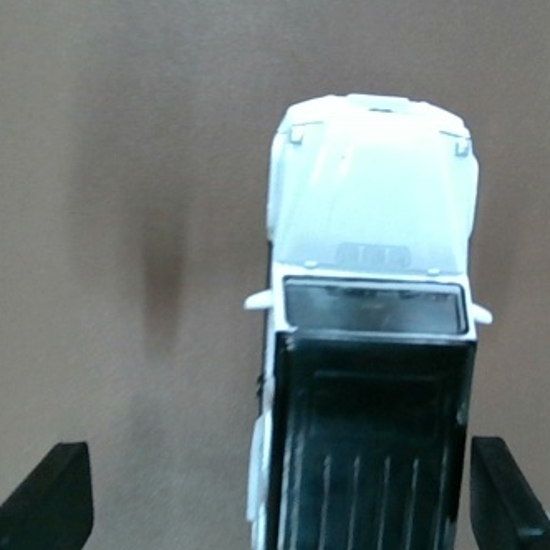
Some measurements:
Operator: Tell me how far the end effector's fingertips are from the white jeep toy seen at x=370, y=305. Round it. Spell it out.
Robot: five centimetres
